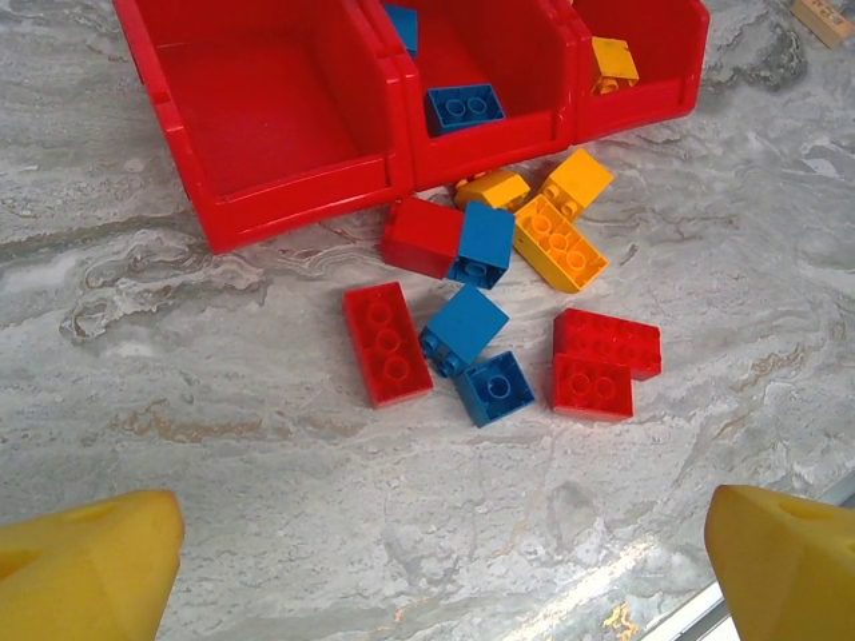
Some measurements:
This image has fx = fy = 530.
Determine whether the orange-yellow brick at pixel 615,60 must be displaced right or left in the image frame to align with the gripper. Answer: Left
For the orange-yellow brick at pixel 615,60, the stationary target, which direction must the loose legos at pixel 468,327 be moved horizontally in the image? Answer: Right
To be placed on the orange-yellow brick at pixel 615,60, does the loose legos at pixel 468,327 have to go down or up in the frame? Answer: Up
